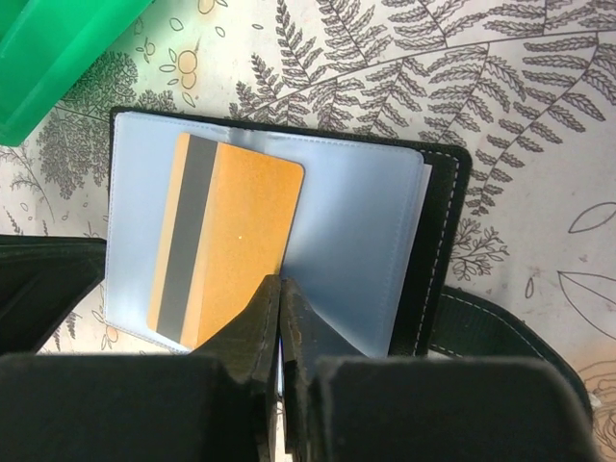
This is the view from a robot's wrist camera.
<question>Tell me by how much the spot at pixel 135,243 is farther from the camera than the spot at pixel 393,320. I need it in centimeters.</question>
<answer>4.6 cm</answer>
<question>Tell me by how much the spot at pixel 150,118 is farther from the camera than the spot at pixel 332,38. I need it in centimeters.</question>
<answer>2.7 cm</answer>
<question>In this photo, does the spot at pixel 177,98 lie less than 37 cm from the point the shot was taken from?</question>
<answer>Yes</answer>
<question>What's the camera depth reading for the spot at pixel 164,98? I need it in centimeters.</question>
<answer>18.3 cm</answer>
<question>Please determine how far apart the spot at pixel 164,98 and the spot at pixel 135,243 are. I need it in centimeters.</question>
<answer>6.6 cm</answer>
